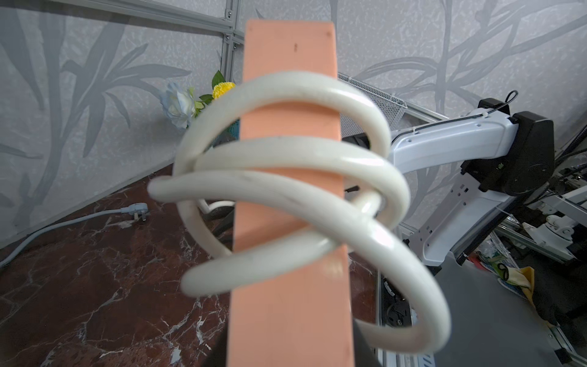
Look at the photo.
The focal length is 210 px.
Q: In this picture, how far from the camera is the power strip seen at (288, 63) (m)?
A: Somewhere near 0.065 m.
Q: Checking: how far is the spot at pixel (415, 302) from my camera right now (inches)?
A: About 2.2 in.
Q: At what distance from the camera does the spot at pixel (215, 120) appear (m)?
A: 0.059 m from the camera.
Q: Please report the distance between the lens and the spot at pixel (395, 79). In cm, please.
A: It's 62.3 cm away.
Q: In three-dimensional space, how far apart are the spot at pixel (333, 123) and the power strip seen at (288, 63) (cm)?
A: Roughly 2.4 cm.
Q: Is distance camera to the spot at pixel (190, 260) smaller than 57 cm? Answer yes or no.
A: yes
